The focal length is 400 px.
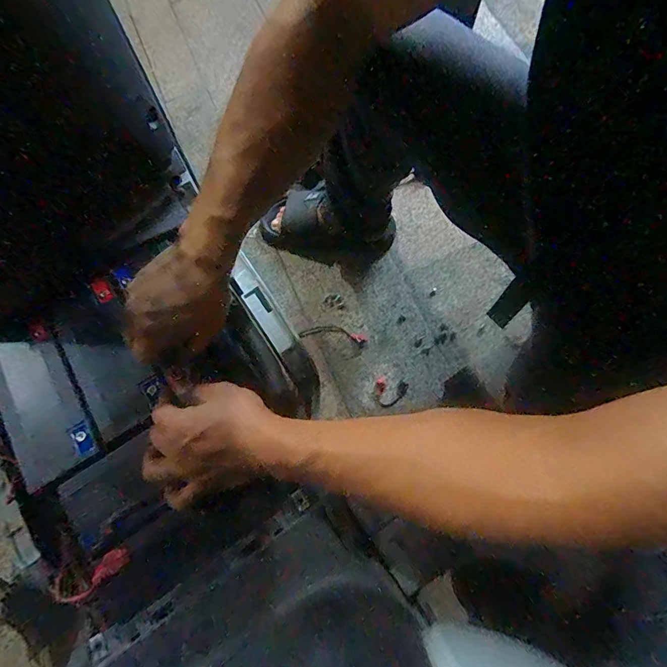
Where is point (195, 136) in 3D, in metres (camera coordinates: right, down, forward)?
(-0.305, -0.434, 0.881)

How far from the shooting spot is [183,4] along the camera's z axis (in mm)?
984

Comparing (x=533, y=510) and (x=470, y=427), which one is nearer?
(x=533, y=510)

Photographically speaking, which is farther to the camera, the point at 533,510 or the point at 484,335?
the point at 484,335

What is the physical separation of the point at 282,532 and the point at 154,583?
0.382ft

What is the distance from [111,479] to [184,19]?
42.87 inches

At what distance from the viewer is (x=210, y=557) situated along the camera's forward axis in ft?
1.122

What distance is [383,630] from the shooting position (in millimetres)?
287

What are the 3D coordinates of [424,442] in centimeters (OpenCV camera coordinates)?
(6.1, 7.2, 26.6)

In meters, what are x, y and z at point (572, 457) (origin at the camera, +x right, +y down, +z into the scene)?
(0.124, 0.064, 0.207)

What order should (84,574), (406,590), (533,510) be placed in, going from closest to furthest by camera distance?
(533,510) → (406,590) → (84,574)

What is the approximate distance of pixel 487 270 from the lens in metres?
0.766

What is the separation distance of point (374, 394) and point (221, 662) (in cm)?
46.5

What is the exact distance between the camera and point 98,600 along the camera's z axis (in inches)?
13.45

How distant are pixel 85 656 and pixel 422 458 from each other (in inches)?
13.13

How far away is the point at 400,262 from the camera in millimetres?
779

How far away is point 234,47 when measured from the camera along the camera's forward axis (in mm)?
948

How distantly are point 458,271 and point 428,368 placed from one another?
202 millimetres

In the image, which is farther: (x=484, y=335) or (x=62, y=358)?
(x=484, y=335)

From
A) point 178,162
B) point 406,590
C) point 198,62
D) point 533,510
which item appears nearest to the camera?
point 533,510

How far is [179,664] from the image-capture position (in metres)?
0.304

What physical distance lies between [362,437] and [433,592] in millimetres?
131

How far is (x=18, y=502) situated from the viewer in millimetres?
405
